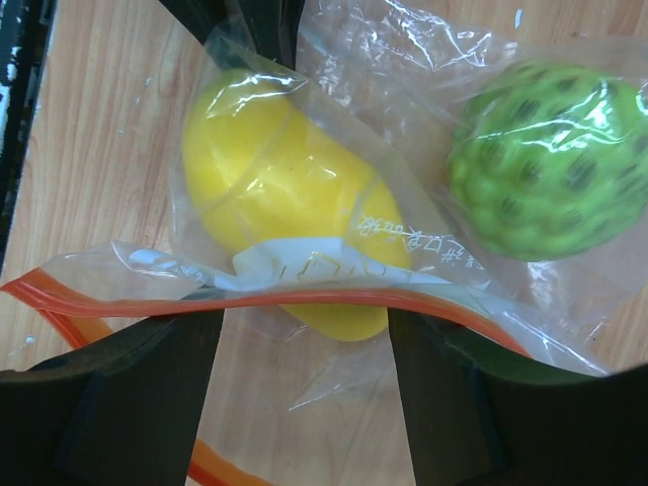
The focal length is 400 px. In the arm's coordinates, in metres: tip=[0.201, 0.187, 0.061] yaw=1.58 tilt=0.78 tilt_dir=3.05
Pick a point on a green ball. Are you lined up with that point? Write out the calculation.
Green ball: pixel (548, 162)
Where the gripper would land if lowered straight down: (298, 270)
Error right in the image ≈ 0.078 m
Error up in the image ≈ 0.046 m
Image right, in the arm's axes = (cos(yaw), sin(yaw)) = (cos(1.58), sin(1.58)) = (-0.009, 1.000)
Image up, in the arm's axes = (-sin(yaw), cos(yaw)) = (-1.000, -0.009)
Move = error right × image right + error up × image up = 0.078 × (-0.009, 1.000) + 0.046 × (-1.000, -0.009) = (-0.047, 0.078) m
New position = tip + move = (0.201, 0.187) + (-0.047, 0.078) = (0.154, 0.265) m
Distance to move = √((-0.047)² + 0.078²) = 0.091 m
Lined up (within 0.02 m)? 0.091 ≥ 0.02, so no
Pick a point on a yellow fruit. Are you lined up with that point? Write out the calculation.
Yellow fruit: pixel (268, 177)
Where the gripper would land if lowered straight down: (298, 270)
Error right in the image ≈ -0.013 m
Error up in the image ≈ 0.042 m
Image right, in the arm's axes = (cos(yaw), sin(yaw)) = (cos(1.58), sin(1.58)) = (-0.009, 1.000)
Image up, in the arm's axes = (-sin(yaw), cos(yaw)) = (-1.000, -0.009)
Move = error right × image right + error up × image up = -0.013 × (-0.009, 1.000) + 0.042 × (-1.000, -0.009) = (-0.042, -0.013) m
New position = tip + move = (0.201, 0.187) + (-0.042, -0.013) = (0.159, 0.174) m
Distance to move = √((-0.042)² + (-0.013)²) = 0.044 m
Lined up (within 0.02 m)? 0.044 ≥ 0.02, so no
